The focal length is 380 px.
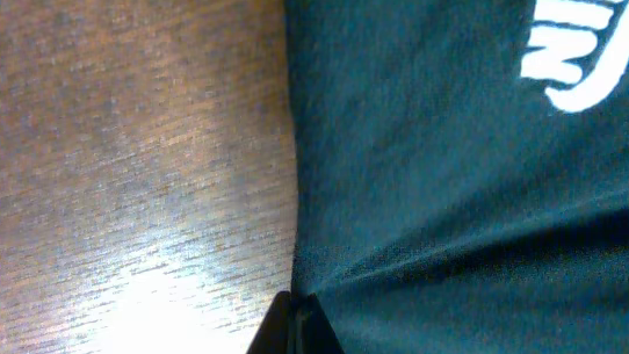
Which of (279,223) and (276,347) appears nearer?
(276,347)

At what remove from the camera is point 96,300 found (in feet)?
0.351

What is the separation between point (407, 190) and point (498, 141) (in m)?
0.025

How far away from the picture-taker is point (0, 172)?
0.304 feet

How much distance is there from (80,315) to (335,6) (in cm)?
11.1

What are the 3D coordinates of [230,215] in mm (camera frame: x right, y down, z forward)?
(-22, 10, 99)

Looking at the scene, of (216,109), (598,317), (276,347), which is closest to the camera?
(276,347)

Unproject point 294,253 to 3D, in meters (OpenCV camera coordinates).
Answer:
(-0.006, 0.021, 0.103)

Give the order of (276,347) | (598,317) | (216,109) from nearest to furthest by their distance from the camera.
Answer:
1. (276,347)
2. (216,109)
3. (598,317)

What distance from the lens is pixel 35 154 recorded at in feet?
0.300

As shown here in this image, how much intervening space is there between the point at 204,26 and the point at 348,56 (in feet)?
0.107

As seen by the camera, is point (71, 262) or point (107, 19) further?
point (71, 262)

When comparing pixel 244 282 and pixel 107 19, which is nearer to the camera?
pixel 107 19

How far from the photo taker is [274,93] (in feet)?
0.288

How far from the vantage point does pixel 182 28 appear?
3.23 inches

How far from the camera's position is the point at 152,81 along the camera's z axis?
8.6 centimetres

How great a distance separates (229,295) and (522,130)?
0.089 metres

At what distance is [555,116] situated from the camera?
0.301 feet

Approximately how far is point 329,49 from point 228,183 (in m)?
0.041

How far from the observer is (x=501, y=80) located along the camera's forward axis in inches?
3.47

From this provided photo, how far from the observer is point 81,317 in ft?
0.358

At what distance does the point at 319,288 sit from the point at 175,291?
41 mm

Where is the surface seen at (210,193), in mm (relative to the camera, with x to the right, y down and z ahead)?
(-27, 4, 96)
